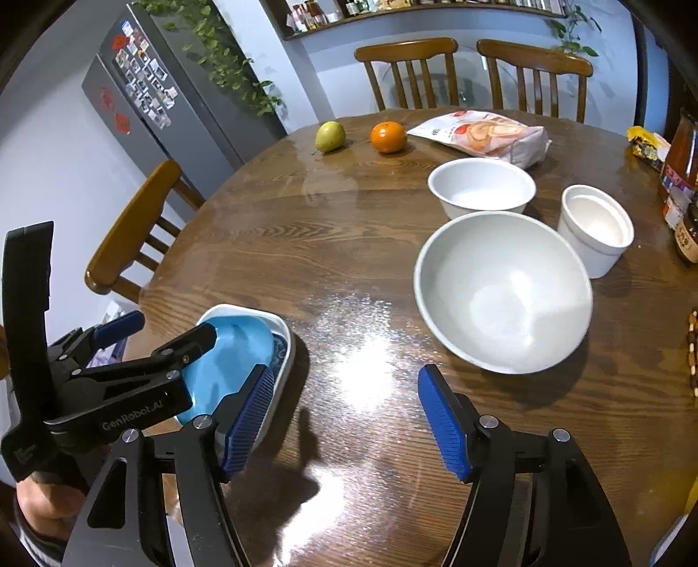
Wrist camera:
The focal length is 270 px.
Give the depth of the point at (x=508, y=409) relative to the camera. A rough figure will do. 17 centimeters.
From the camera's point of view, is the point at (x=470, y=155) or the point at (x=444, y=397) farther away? The point at (x=470, y=155).
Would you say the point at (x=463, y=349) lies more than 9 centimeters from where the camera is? Yes.
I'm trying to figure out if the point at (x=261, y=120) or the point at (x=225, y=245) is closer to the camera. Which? The point at (x=225, y=245).
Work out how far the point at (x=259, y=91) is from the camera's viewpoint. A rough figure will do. 104 centimeters.
